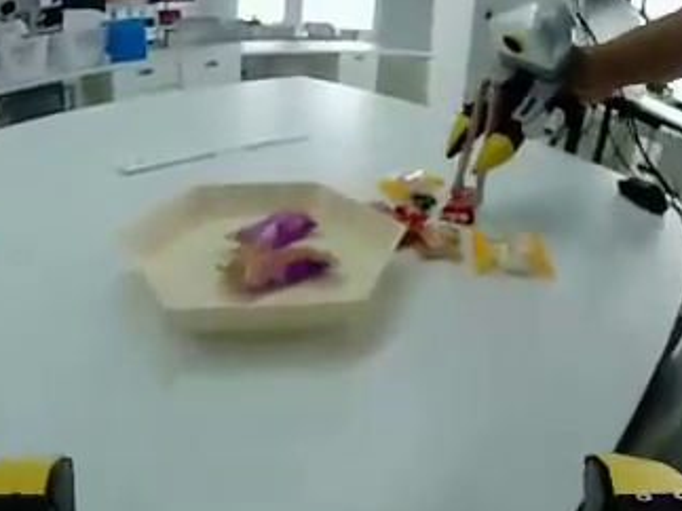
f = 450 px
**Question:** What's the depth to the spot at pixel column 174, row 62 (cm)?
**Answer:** Estimated at 226.5 centimeters.

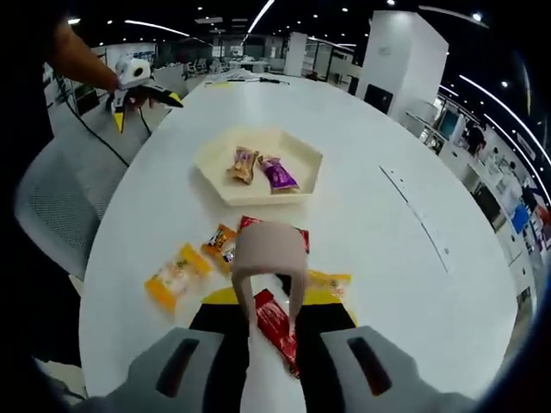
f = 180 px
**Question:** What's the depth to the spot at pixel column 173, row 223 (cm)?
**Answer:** Estimated at 22.1 centimeters.

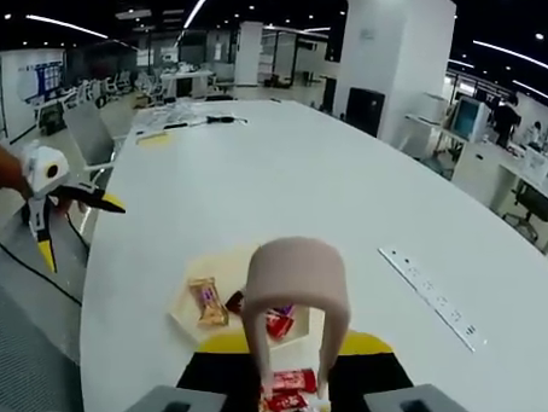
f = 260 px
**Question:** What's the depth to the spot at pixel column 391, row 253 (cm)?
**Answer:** Estimated at 49.4 centimeters.

